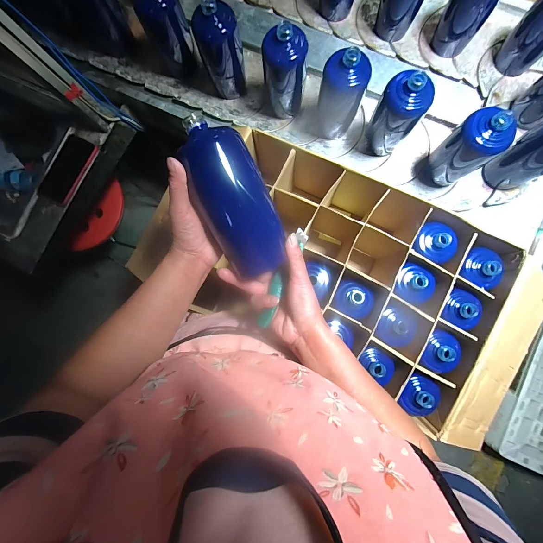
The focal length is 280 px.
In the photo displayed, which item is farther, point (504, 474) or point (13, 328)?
point (13, 328)

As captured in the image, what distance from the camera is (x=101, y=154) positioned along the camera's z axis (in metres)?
0.690

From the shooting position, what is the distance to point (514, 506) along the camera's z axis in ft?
3.879

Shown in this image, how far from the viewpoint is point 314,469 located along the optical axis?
7.30 inches

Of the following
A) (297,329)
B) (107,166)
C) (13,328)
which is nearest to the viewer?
(297,329)

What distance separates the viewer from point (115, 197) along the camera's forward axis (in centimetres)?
92.8

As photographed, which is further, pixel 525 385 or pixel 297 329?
pixel 525 385

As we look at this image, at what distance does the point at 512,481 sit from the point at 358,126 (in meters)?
1.523

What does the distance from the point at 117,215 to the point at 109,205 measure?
0.040 m

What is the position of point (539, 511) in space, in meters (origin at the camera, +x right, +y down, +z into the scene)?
(1.084, 0.971, 1.154)

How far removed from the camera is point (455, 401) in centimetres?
49.1

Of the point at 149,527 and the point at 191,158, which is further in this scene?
the point at 191,158

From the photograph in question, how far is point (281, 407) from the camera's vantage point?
0.232 m

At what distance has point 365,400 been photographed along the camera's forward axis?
1.078 feet

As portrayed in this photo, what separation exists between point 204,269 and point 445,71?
689 millimetres

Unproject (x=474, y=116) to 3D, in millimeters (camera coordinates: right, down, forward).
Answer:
(329, -252, 463)

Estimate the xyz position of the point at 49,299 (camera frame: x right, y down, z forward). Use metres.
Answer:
(-1.079, 0.138, 1.383)

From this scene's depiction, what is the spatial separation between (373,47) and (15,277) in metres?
1.616

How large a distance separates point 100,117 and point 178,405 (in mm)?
710

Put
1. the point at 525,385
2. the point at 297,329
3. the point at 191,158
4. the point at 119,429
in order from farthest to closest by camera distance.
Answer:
1. the point at 525,385
2. the point at 297,329
3. the point at 191,158
4. the point at 119,429

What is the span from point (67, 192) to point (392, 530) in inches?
32.04

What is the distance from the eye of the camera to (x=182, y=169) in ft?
0.992

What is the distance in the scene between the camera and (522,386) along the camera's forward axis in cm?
110.4
